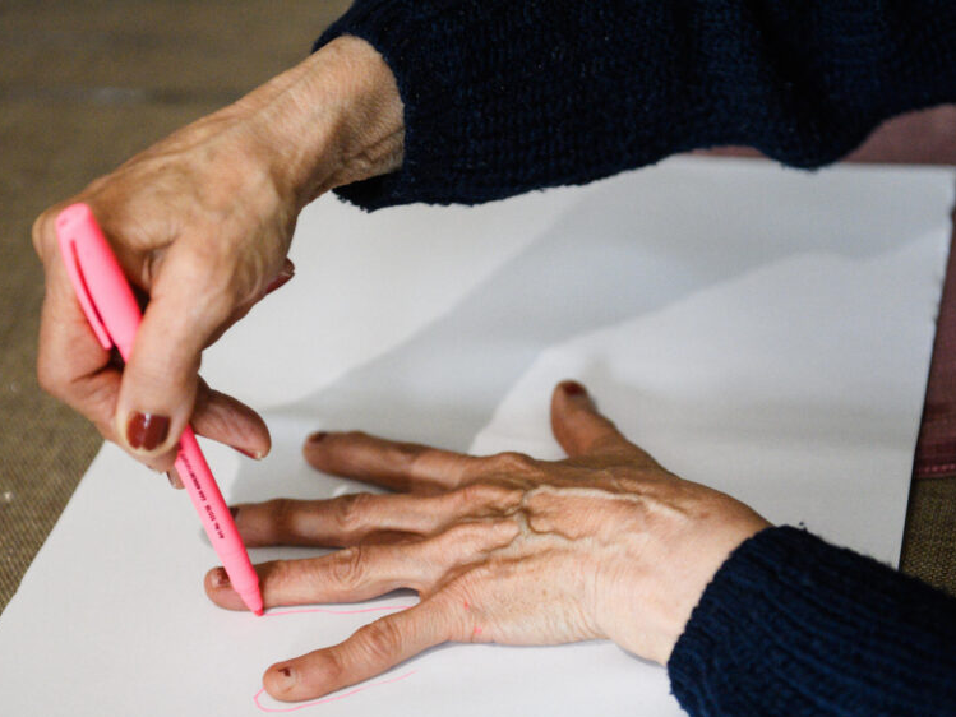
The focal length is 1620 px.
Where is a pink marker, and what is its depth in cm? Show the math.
Location: (121, 334)
Endpoints: (64, 212), (259, 614)
Size in pixels = √((259 − 64)² + (614 − 212)²) = 447 px
True size ≈ 13.5 cm
Depth = focal length × true size ÷ size in pixels = 1620 × 13.5 ÷ 447 = 48.9 cm
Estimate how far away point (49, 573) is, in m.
0.581
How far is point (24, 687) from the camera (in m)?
0.543
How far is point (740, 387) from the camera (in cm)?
65.3
